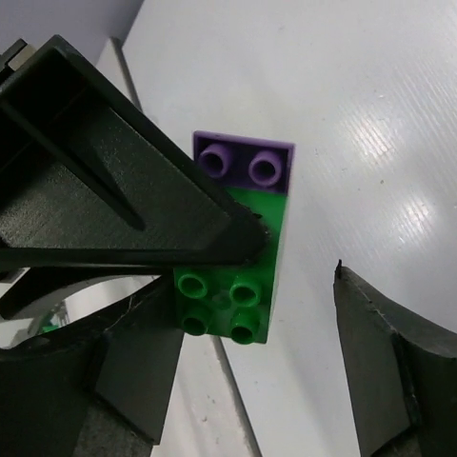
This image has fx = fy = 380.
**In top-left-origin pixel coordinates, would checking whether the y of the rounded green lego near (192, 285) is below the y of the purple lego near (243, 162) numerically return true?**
no

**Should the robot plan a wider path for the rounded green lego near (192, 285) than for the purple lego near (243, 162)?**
no

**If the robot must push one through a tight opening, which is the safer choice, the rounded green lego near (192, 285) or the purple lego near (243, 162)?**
the rounded green lego

